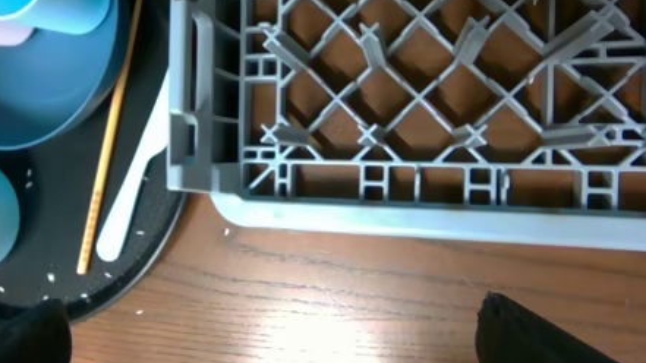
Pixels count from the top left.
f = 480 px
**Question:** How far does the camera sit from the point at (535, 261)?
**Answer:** 13.0 in

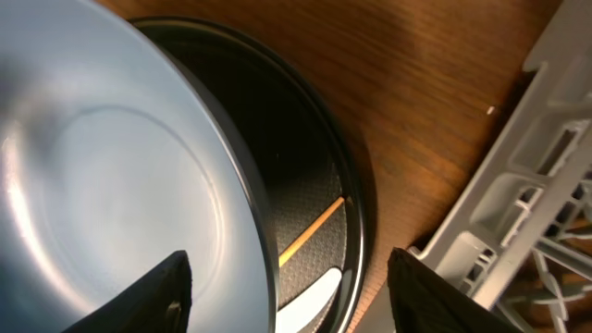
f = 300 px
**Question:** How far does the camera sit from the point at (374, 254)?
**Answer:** 9.7 in

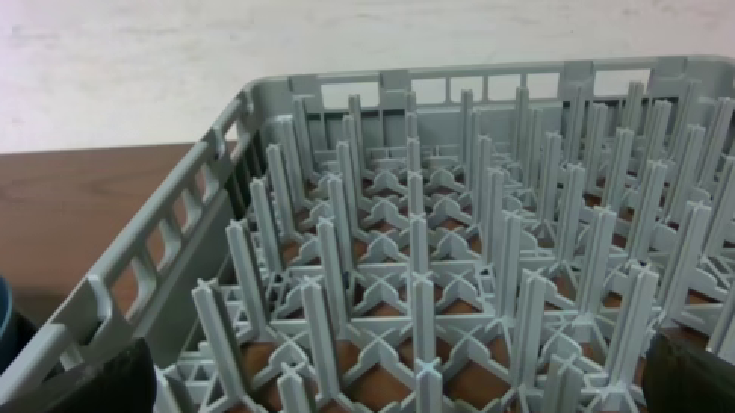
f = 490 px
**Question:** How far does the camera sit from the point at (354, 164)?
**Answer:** 18.3 in

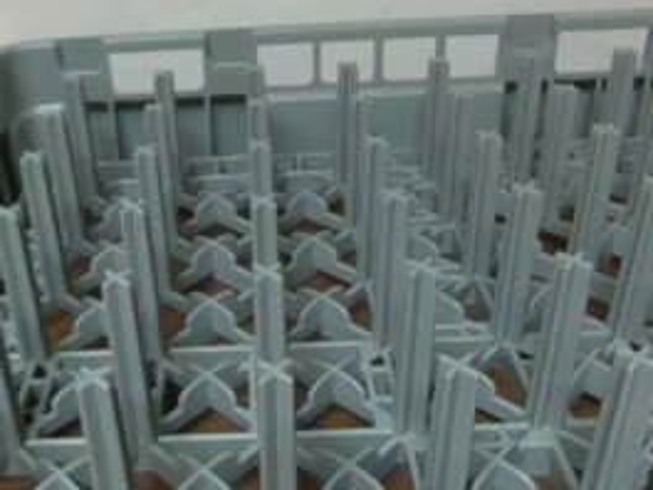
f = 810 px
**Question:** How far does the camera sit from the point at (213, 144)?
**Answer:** 20.2 in

